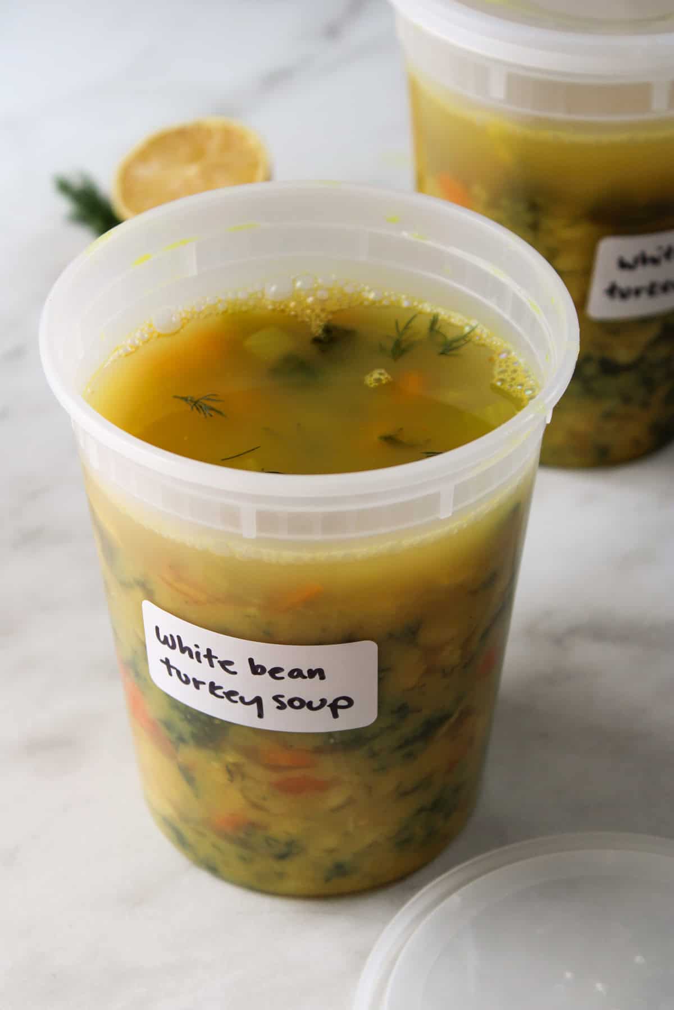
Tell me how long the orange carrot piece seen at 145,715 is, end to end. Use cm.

Roughly 2.5 centimeters.

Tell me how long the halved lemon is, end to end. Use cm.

Roughly 5.3 centimeters.

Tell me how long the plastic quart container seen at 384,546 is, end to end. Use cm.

Roughly 16.1 centimeters.

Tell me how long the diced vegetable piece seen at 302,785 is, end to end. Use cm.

Roughly 1.4 centimeters.

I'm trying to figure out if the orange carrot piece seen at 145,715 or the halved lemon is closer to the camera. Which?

The orange carrot piece.

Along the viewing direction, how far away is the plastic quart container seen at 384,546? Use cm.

Roughly 43.2 centimeters.

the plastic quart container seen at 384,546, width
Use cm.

Roughly 9.5 centimeters.

